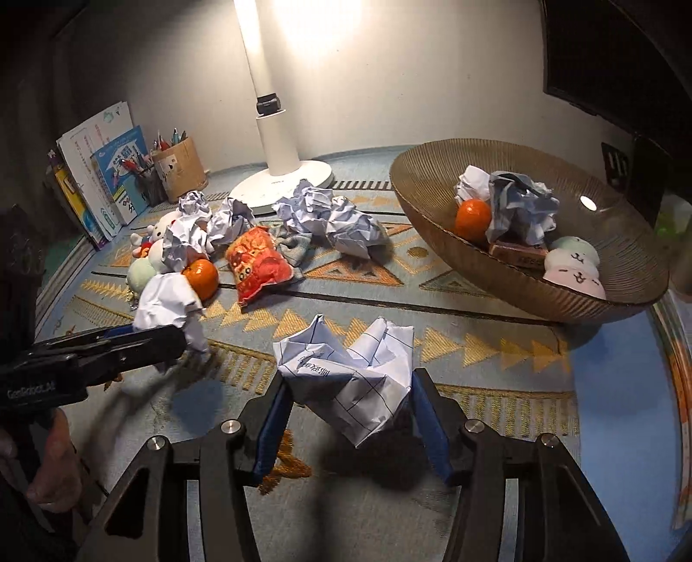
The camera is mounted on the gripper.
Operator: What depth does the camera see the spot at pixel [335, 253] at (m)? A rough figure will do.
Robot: 0.24 metres
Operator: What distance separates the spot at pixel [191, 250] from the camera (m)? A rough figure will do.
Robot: 0.21 metres
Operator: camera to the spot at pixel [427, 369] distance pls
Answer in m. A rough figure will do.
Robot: 0.16 metres
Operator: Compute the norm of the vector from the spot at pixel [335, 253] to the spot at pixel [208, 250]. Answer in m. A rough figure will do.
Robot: 0.14 metres
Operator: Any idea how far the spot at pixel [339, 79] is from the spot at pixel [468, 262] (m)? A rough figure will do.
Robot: 0.36 metres
